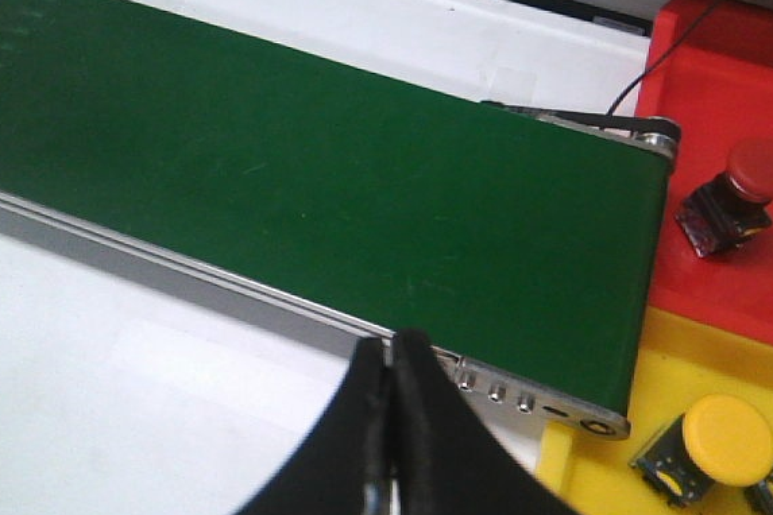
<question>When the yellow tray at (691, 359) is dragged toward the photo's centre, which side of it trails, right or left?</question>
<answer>right</answer>
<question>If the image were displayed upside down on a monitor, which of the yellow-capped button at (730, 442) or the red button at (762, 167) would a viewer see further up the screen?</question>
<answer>the yellow-capped button</answer>
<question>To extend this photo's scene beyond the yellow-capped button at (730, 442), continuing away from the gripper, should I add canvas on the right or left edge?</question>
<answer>right</answer>
